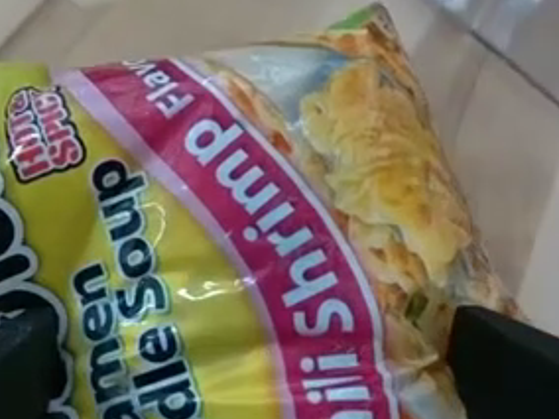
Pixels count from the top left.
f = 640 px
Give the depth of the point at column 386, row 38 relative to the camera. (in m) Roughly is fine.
0.13 metres or so.
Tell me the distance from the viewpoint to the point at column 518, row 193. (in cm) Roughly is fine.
Depth: 19 centimetres.
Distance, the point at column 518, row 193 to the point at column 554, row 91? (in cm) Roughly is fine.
Around 4 centimetres, point to point.
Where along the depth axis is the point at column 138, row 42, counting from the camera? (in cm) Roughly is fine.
Somewhere near 15 centimetres.
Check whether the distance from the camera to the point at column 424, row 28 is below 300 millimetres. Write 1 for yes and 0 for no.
1
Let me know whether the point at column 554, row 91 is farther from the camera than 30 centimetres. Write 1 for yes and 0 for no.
0
